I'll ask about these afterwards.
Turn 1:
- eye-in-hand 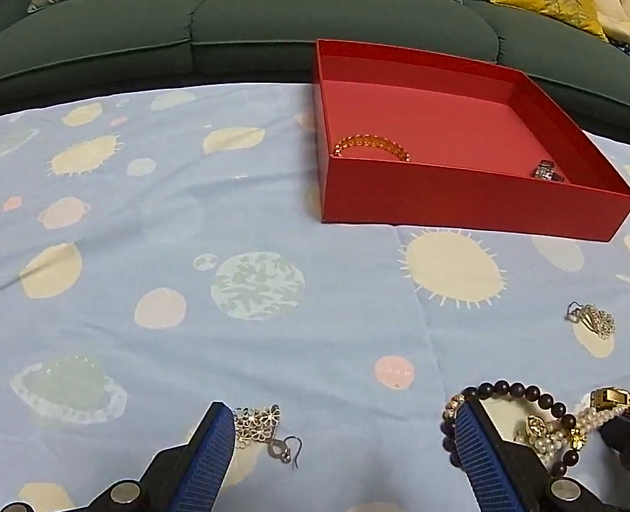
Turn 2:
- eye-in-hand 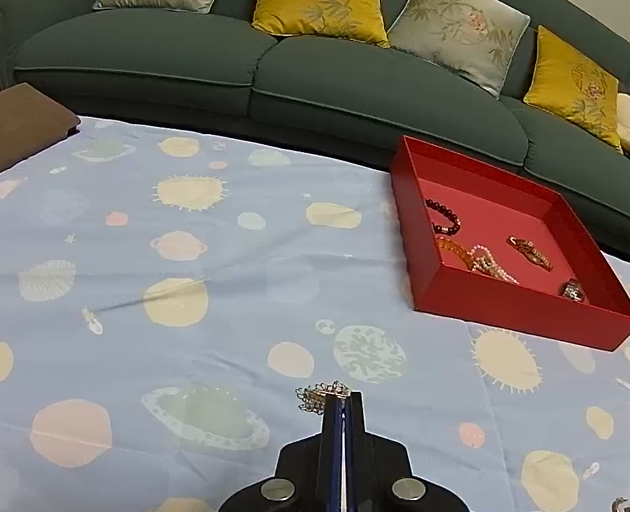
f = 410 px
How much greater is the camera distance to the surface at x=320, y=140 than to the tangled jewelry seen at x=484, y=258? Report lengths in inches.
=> 24.0 inches
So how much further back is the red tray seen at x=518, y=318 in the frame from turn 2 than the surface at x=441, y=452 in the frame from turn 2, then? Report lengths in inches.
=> 3.6 inches
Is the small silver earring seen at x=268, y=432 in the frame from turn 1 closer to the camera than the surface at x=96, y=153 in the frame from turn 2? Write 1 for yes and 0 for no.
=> 1
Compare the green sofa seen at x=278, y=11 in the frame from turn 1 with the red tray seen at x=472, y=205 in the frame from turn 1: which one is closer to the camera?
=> the red tray
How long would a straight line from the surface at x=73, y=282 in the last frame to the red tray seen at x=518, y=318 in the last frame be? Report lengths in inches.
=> 13.6 inches
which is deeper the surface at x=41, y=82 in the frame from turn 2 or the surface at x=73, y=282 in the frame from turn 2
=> the surface at x=41, y=82 in the frame from turn 2
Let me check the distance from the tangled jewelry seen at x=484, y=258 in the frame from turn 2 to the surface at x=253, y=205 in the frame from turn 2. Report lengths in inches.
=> 8.9 inches
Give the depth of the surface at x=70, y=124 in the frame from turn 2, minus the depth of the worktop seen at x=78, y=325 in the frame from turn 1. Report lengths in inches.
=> 8.4 inches
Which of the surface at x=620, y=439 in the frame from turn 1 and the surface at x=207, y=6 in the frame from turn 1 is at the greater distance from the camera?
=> the surface at x=207, y=6 in the frame from turn 1
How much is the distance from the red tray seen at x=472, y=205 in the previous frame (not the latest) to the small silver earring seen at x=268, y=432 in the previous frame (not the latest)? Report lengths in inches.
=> 7.2 inches
